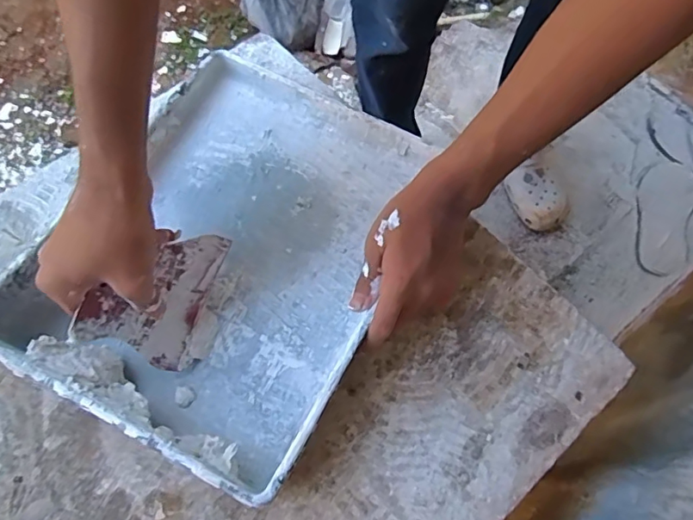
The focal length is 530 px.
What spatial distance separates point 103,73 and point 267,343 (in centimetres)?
24.4

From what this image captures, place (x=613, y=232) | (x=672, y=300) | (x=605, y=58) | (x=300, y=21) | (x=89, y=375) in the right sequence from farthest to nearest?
(x=300, y=21), (x=613, y=232), (x=672, y=300), (x=89, y=375), (x=605, y=58)

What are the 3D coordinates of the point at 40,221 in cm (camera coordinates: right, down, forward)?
(-30.8, -3.8, 53.6)

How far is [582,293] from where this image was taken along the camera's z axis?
3.520 ft

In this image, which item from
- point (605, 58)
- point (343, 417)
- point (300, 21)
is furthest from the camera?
point (300, 21)

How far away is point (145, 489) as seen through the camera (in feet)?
1.452

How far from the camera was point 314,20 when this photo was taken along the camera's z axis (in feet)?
4.429

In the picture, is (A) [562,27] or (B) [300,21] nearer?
(A) [562,27]

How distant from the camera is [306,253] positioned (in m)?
0.496

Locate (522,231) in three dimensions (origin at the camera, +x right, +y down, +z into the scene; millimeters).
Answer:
(366, -60, 1108)

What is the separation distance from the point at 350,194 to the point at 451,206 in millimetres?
123

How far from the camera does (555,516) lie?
0.572m

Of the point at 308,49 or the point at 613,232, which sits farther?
the point at 308,49

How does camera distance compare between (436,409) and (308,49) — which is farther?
(308,49)

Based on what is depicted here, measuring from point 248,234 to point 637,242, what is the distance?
0.925 metres

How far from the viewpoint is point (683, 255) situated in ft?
3.557

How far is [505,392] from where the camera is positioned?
0.467 metres

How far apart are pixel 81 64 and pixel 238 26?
1.258m

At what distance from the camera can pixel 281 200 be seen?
1.709ft

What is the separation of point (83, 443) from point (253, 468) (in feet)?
0.490

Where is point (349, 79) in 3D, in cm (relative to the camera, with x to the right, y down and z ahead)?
(0.7, -47.2, 139.7)

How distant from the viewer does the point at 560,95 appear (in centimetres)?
35.8

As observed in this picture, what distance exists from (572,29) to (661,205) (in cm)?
96.0
